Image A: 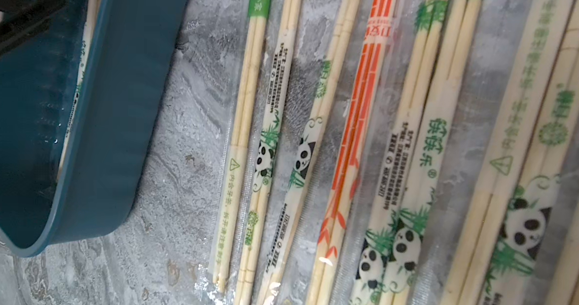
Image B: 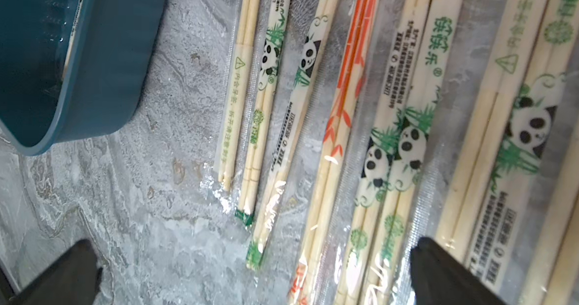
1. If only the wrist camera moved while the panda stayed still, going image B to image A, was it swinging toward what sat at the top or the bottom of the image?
the top
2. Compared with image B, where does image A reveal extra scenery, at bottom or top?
top
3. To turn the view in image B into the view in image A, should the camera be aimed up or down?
up
